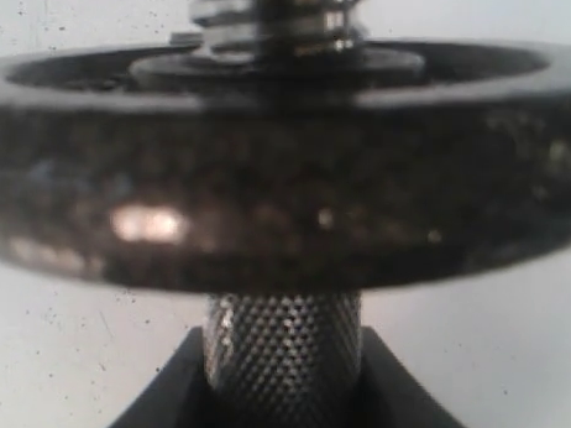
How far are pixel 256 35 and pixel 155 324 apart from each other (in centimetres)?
11.2

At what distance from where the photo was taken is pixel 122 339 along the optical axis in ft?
0.553

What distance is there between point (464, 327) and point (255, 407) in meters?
0.130

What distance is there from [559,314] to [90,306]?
0.149m

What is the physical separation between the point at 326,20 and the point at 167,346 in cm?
11.9

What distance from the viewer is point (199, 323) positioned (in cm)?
17.6

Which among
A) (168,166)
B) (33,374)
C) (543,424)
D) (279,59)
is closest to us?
(168,166)

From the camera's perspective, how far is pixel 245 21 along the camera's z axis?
0.081 meters

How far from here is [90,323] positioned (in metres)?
0.167

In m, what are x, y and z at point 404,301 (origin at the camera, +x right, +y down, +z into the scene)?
(0.038, 0.028, 0.195)

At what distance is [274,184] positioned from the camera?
0.059 meters

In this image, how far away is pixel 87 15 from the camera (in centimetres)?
16.9

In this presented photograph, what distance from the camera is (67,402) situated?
0.163m

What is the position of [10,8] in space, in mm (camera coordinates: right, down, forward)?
(-74, -56, 164)

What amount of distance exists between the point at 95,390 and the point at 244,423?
9.4 centimetres

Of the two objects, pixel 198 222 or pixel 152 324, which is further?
pixel 152 324

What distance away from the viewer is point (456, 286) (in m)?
0.199

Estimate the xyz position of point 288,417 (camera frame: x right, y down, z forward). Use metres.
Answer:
(0.000, 0.028, 0.084)

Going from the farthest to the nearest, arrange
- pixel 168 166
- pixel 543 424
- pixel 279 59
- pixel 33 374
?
pixel 543 424, pixel 33 374, pixel 279 59, pixel 168 166

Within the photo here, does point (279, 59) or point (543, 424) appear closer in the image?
point (279, 59)

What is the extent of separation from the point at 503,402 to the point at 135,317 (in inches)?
4.65

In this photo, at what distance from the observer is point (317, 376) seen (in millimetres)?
84
